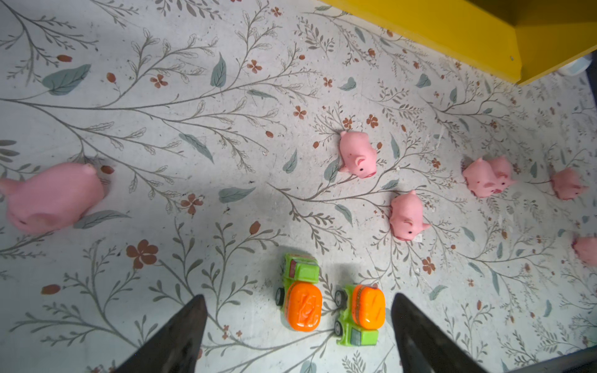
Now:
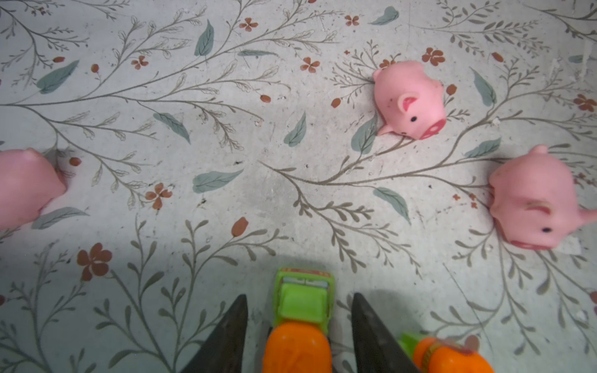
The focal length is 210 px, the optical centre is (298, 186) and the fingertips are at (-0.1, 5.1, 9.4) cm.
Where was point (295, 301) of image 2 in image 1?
[305, 272]
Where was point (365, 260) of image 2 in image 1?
[329, 247]
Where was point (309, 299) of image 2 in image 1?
[312, 270]
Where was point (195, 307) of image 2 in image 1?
[228, 281]
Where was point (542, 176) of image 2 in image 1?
[411, 206]
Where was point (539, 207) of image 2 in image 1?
[408, 222]
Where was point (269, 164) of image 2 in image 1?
[273, 184]
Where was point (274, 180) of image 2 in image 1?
[276, 196]
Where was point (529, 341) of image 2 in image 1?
[397, 283]
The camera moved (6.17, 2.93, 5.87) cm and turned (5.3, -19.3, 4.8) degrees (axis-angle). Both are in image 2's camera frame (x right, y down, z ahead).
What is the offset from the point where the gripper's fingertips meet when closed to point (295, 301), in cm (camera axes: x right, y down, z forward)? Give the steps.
Match in image 1: (305, 272)
Lens distortion: small
Without the rotation = (305, 272) rotated by (-5.3, 19.3, -4.8) degrees = (391, 300)
Parallax in x = 391 - 295 = 96 px
Pixels from centre = 391 - 298 = 93 px
Depth = (focal length * move right - pixels from centre * move ahead) / parallax = (210 * 6.17 - 93 * 5.87) / 96 = (1295.7 - 545.91) / 96 = 749.79 / 96 = 7.8 cm
Right of the camera ≈ -0.1 cm
Down from the camera ≈ 4.0 cm
From the fingertips = (right, down, depth) - fingertips = (-0.1, 4.0, 7.8) - (-0.1, 5.1, 9.4) = (0.0, -1.1, -1.6) cm
Would the fingertips close on that exact spot? maybe
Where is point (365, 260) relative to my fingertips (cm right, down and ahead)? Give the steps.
Match in image 1: (329, 247)
Lens distortion: small
Without the rotation = (329, 247) rotated by (-5.3, 19.3, -4.8) degrees = (418, 271)
Parallax in x = 418 - 365 = 53 px
Pixels from centre = 418 - 298 = 120 px
Depth = (focal length * move right - pixels from centre * move ahead) / parallax = (210 * 6.17 - 120 * 5.87) / 53 = (1295.7 - 704.4) / 53 = 591.3 / 53 = 11.2 cm
Right of the camera ≈ 3.6 cm
Down from the camera ≈ 3.7 cm
From the fingertips = (right, down, depth) - fingertips = (3.6, 3.7, 11.2) - (-0.1, 5.1, 9.4) = (3.7, -1.4, 1.8) cm
Would the fingertips close on that exact spot? no
